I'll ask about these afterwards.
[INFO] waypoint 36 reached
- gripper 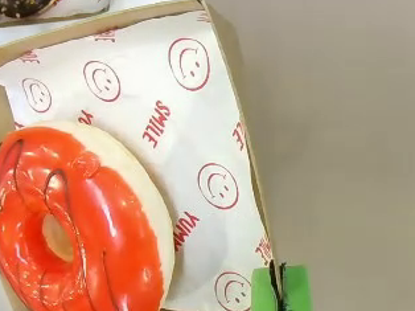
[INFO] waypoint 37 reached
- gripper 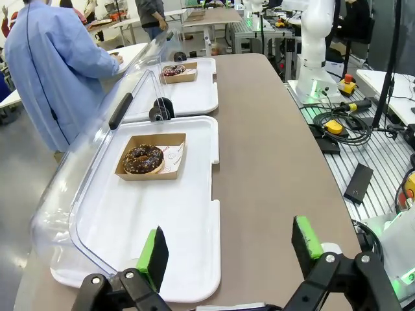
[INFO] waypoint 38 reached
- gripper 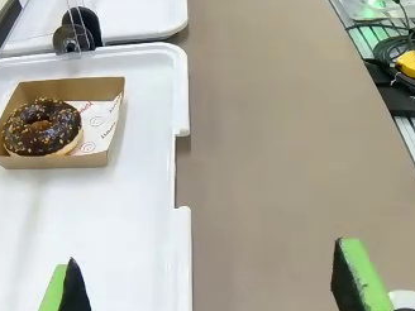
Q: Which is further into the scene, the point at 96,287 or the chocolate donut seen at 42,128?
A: the chocolate donut seen at 42,128
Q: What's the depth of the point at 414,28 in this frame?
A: The depth is 86 centimeters.
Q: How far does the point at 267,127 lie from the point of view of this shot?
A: 52 centimeters, roughly.
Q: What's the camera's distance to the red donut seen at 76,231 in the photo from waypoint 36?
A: That's 16 centimeters.
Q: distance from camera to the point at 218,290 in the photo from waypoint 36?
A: It's 19 centimeters away.
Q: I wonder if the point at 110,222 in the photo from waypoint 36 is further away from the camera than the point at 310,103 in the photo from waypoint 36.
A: no
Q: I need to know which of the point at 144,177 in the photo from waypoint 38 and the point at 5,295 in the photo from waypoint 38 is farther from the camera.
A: That's the point at 144,177 in the photo from waypoint 38.
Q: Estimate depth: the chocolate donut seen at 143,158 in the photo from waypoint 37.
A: About 51 centimeters from the camera.
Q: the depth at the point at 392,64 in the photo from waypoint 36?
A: Estimated at 37 centimeters.
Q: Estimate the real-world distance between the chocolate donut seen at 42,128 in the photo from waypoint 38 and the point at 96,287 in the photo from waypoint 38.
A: Close to 20 centimeters.
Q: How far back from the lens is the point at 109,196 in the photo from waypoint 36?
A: Maybe 16 centimeters.
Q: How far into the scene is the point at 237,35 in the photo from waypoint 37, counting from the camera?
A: The point at 237,35 in the photo from waypoint 37 sits about 214 centimeters away.
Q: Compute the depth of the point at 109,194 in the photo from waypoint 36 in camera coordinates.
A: I'd estimate 16 centimeters.
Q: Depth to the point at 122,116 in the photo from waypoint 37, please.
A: The depth is 34 centimeters.
